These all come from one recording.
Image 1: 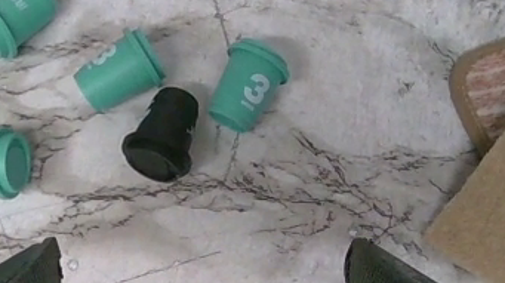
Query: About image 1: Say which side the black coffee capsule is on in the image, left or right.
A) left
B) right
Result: A) left
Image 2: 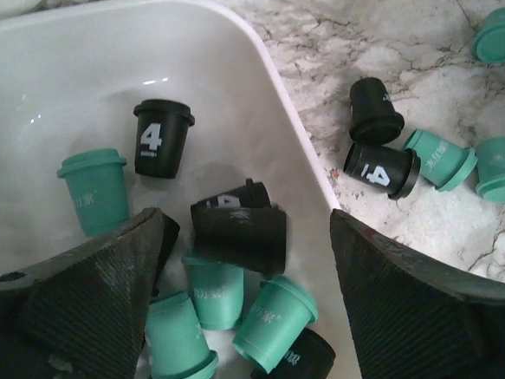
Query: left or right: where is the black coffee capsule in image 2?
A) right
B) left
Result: A) right
